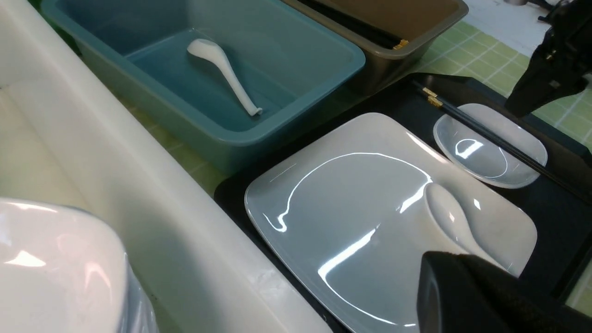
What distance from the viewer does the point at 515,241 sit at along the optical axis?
430 millimetres

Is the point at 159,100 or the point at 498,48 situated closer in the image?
the point at 159,100

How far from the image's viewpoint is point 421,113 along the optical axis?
0.569 m

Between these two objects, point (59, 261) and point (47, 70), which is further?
point (47, 70)

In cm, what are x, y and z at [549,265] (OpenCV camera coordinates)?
(25.9, 9.7, 43.3)

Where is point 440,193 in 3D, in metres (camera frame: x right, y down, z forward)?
(0.151, 0.023, 0.446)

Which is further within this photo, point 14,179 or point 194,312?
point 14,179

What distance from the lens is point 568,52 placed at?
373 mm

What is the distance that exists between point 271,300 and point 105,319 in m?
0.077

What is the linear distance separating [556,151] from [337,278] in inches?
13.52

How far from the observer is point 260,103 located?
0.534 m

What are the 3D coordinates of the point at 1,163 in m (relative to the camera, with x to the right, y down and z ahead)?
(-0.291, -0.008, 0.411)

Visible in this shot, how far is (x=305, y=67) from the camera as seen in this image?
1.764 ft

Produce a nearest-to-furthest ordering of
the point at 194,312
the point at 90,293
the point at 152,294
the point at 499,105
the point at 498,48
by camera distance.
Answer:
the point at 90,293
the point at 194,312
the point at 152,294
the point at 499,105
the point at 498,48

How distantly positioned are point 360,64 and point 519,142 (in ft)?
0.753

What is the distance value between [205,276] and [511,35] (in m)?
0.756

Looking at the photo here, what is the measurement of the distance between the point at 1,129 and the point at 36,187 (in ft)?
0.312

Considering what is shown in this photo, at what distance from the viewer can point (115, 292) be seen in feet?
0.630

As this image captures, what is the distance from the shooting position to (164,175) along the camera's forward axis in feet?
0.840

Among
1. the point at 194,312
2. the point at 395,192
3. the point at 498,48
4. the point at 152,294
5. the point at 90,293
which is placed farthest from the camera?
the point at 498,48

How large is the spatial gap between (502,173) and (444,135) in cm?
7.9

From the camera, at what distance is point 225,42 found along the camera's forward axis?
0.599 meters

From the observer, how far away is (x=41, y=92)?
0.356 m
